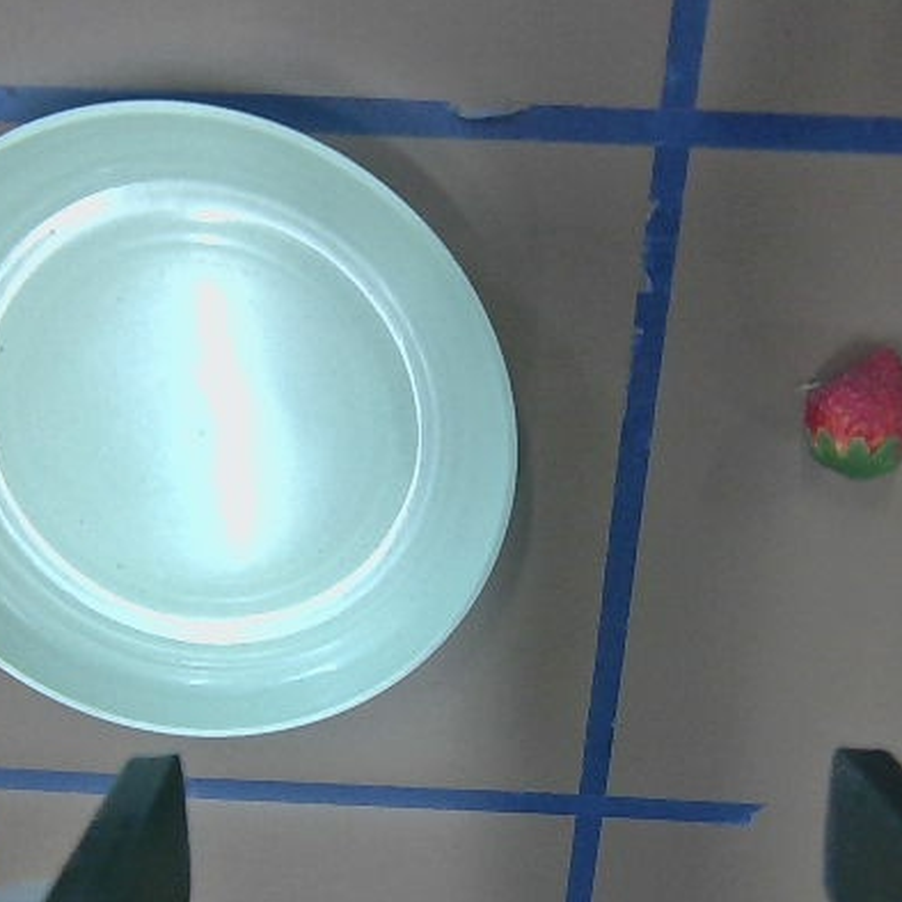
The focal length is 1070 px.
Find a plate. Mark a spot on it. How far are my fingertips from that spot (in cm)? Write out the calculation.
Where the fingertips would meet: at (504, 776), depth ≈ 15.9 cm
Plate: at (184, 422), depth ≈ 33.3 cm
Forward = object depth - fingertip depth = 33.3 - 15.9 = 17.4 cm
Right of the fingertips ≈ -8.7 cm
Down from the fingertips ≈ -6.8 cm
Straight-line distance = √(forward² + right² + down²) = √(17.4² + (-8.7)² + (-6.8)²) = 20.6 cm
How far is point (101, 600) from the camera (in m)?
0.357
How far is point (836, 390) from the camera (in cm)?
31.0
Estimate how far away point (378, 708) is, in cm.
38.1
